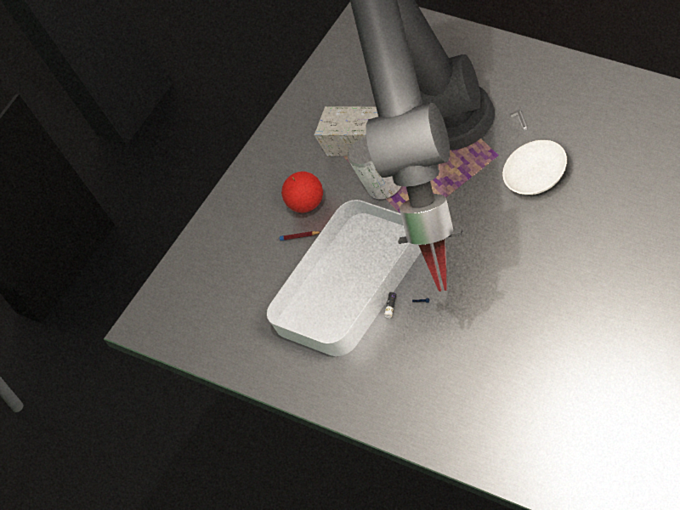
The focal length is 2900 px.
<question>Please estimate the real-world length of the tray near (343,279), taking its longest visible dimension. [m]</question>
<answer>0.32 m</answer>
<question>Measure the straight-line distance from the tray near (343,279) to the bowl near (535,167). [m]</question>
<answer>0.42 m</answer>
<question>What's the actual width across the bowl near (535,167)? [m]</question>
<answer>0.12 m</answer>
